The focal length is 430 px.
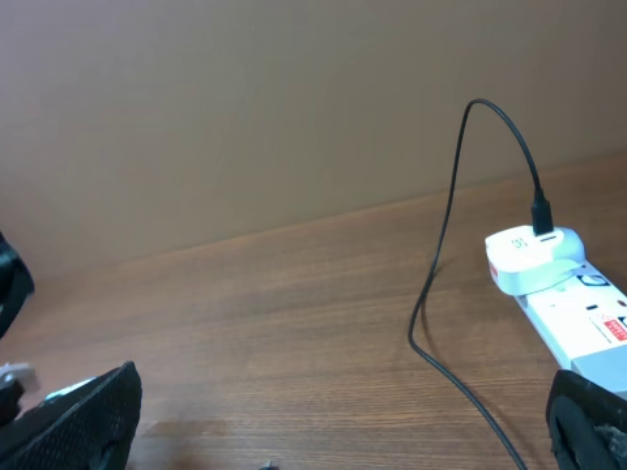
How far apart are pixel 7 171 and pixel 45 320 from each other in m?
0.291

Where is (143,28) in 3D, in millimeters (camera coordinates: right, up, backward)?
(-234, 286, -599)

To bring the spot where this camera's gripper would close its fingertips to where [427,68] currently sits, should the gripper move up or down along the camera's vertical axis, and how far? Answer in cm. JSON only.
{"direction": "up", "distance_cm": 24.6}

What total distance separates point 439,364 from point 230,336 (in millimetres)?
240

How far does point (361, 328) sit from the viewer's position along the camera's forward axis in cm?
39.9

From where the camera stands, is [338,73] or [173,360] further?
[338,73]

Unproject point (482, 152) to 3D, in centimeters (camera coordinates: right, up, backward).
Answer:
(23.1, 11.3, -56.0)

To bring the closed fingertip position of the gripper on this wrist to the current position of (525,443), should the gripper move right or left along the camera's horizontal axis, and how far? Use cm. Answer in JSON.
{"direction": "right", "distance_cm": 12.1}

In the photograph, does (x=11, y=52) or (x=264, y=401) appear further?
(x=11, y=52)

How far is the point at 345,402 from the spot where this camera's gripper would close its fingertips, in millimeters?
253

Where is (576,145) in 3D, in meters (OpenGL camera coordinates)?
(0.343, 0.117, -0.524)

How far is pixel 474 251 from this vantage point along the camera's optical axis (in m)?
0.438

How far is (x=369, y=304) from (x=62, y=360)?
0.420m

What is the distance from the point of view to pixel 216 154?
669mm

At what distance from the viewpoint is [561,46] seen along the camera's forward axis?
1.565 feet

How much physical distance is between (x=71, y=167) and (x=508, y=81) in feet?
2.331

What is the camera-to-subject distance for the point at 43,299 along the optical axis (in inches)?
32.25

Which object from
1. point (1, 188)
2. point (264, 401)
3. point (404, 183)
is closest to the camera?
point (264, 401)

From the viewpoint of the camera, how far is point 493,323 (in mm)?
339

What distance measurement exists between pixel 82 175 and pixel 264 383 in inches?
22.40

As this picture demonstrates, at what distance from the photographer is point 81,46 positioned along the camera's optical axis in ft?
2.093

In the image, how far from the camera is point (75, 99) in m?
0.687

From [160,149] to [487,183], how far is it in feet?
1.653

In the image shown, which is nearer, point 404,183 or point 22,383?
point 22,383

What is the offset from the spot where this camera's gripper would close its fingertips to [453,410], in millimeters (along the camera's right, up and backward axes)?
(90, -86, -189)

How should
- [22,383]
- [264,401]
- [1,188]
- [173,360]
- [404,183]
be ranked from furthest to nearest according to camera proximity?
[1,188] > [404,183] > [173,360] > [22,383] > [264,401]

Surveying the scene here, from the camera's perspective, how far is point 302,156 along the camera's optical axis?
24.87 inches
